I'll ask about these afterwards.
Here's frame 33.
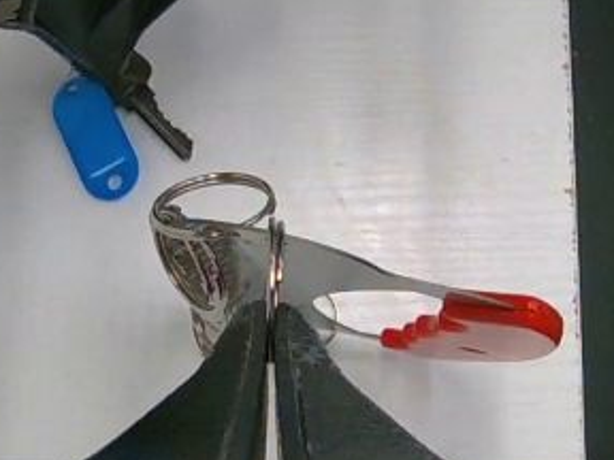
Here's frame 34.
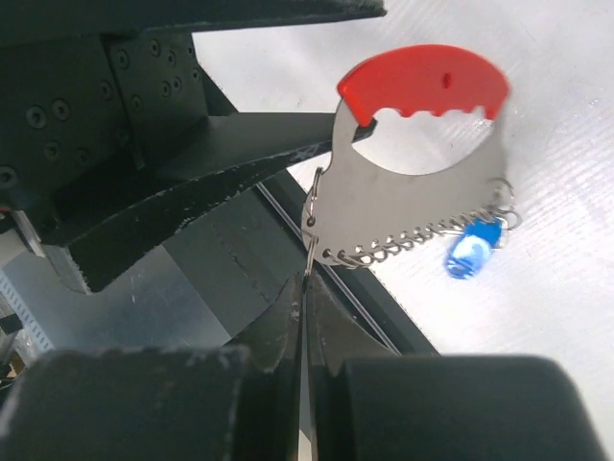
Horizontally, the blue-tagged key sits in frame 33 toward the left.
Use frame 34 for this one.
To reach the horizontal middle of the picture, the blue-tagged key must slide left.
